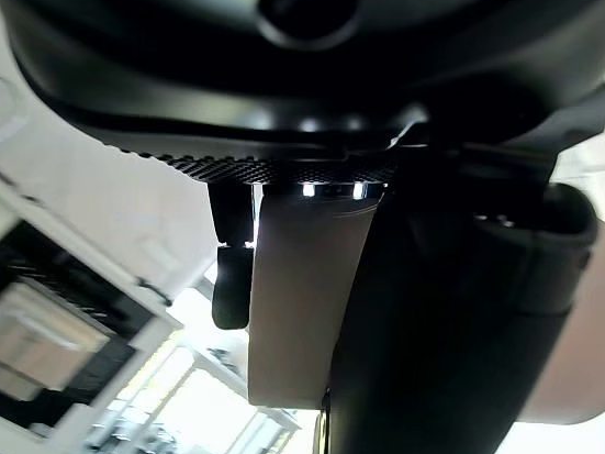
From this vantage point, how far off is point column 398, row 287?
[A] 0.032 m
[B] 0.060 m
B
How far does the camera sit from point column 97, row 135?
[A] 0.060 m
[B] 0.043 m
[C] 0.030 m
A
what is distance of point column 312, row 167 to the camera
[A] 0.078 m
[B] 0.158 m
[C] 0.038 m
A
Which one's nearer, point column 291, row 46 or point column 368, row 268?
[A] point column 291, row 46
[B] point column 368, row 268
A
Say the depth of point column 350, row 223.
[A] 0.048 m
[B] 0.098 m
B
